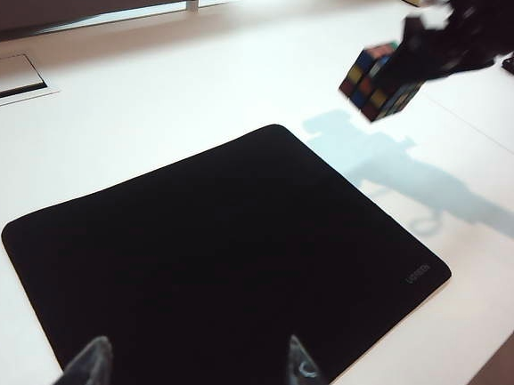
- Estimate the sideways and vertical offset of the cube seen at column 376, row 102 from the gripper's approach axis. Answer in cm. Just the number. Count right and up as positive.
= (15.4, -4.5)
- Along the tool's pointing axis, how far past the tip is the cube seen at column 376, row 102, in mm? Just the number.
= 360
